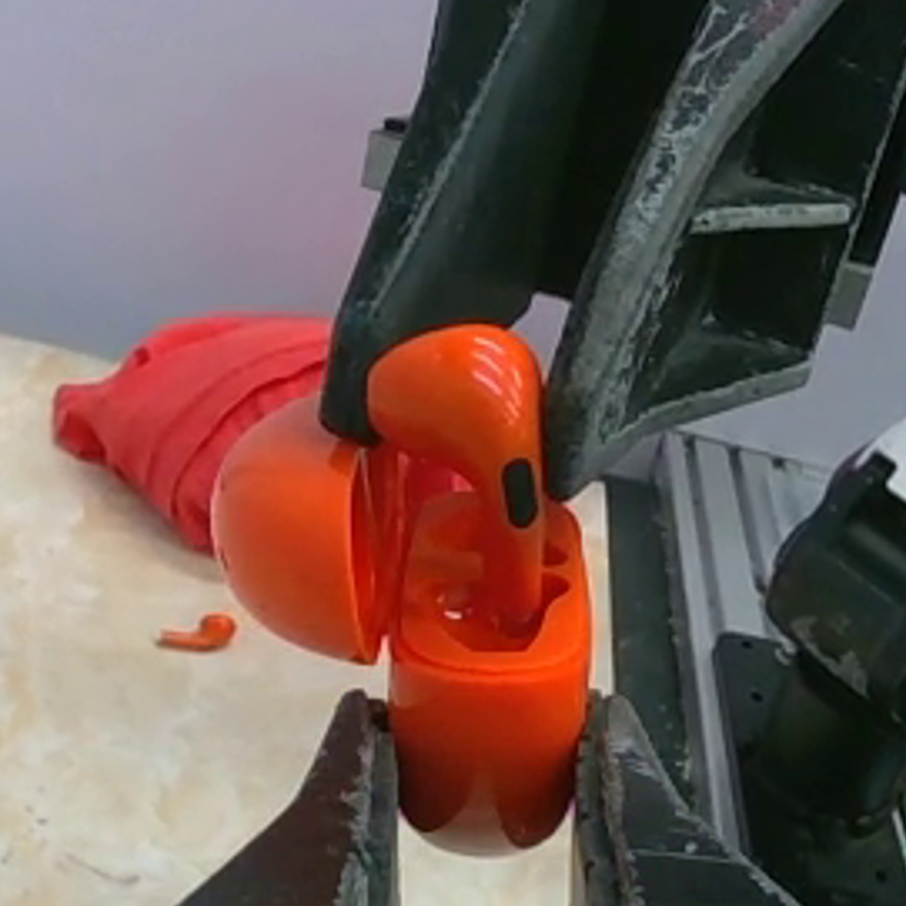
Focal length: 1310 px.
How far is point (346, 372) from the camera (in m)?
0.123
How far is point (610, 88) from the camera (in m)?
0.161
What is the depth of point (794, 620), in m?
0.506
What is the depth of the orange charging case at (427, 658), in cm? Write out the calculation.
True size ≈ 4.2 cm
Endpoints: (375, 450), (476, 852)
Size in pixels = √((476 - 375)² + (852 - 450)²) = 414 px
Depth = focal length · true size / size in pixels = 1310 · 4.2 / 414 = 13.3 cm
